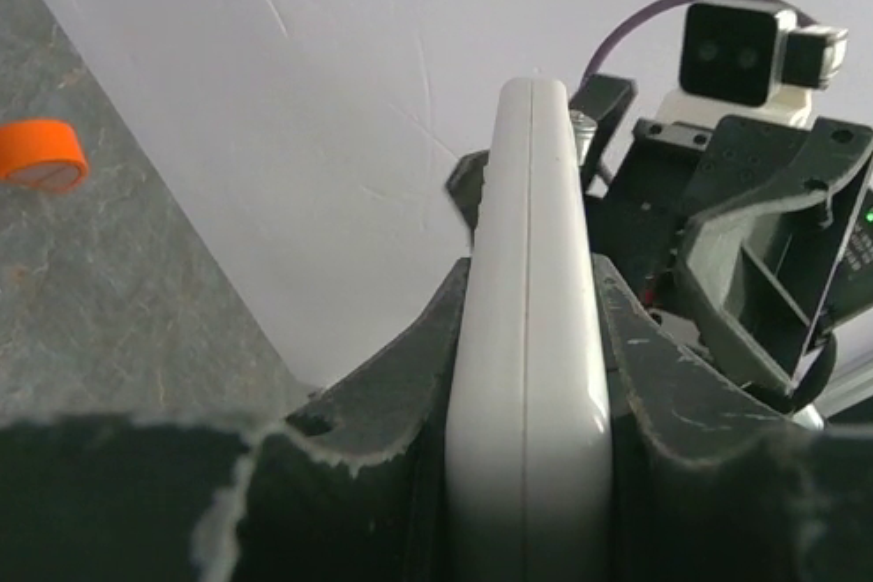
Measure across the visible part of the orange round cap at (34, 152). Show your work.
Physical size ~ 4.7 cm
Endpoints: (34, 119), (34, 187)
Apparent size = 187 - 119 = 68 px
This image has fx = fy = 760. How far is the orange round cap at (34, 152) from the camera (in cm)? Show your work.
Distance from the camera = focal length * physical size / apparent size = 760 * 4.7 / 68 = 52.5 cm
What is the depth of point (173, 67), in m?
0.729
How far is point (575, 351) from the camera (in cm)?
8.7
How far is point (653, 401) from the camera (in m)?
0.080
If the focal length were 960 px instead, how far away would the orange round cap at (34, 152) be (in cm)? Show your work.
Distance from the camera = focal length * physical size / apparent size = 960 * 4.7 / 68 = 66.4 cm
